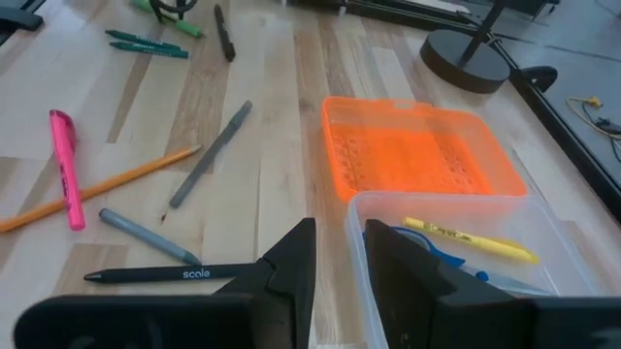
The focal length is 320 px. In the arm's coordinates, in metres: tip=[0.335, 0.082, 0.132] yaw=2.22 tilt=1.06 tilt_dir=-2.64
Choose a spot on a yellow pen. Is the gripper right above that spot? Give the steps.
Yellow pen: pixel (466, 238)
Spot straight below the gripper: (274, 332)
Gap right in the picture ≈ 0.174 m
Gap up in the picture ≈ 0.087 m
Picture right, in the arm's axes = (cos(yaw), sin(yaw)) = (cos(2.22), sin(2.22)) = (-0.605, 0.797)
Picture up, in the arm's axes = (-sin(yaw), cos(yaw)) = (-0.797, -0.605)
Move = gap right × picture right + gap up × picture up = 0.174 × (-0.605, 0.797) + 0.087 × (-0.797, -0.605) = (-0.175, 0.086) m
Goal = tip + move = (0.335, 0.082) + (-0.175, 0.086) = (0.160, 0.168) m
Length of the move = √((-0.175)² + 0.086²) = 0.195 m
Lined up (within 0.02 m)? 0.195 ≥ 0.02, so no
